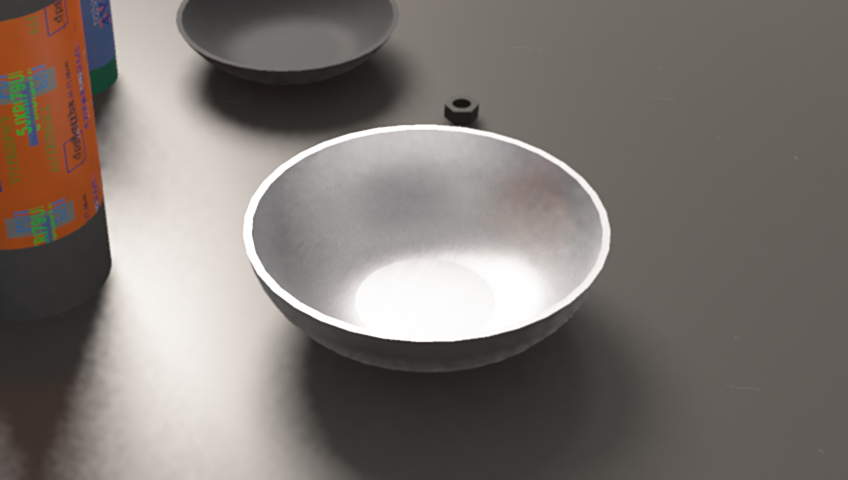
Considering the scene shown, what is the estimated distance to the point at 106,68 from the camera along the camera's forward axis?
34.71 inches

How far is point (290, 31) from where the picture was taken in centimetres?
93.4

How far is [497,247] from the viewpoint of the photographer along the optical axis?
0.763 m

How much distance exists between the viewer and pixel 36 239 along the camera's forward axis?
704 millimetres

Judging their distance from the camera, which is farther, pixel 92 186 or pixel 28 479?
pixel 92 186

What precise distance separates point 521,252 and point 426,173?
0.062 metres

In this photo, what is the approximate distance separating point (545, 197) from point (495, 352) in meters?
0.119

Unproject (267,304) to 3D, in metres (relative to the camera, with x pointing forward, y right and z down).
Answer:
(0.739, -0.071, 0.029)

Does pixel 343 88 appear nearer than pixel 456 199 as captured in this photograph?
No

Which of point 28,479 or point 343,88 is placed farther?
point 343,88

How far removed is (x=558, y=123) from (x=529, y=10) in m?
0.125

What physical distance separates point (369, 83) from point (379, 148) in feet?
0.430

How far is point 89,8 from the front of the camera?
85.4 centimetres

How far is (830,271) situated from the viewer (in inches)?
30.12

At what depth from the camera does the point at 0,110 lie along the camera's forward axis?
663mm

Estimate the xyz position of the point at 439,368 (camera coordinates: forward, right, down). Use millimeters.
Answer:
(668, 6, 53)

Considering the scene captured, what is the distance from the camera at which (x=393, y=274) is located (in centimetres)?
75.2

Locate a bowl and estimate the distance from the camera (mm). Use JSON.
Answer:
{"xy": [426, 245], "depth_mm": 769}
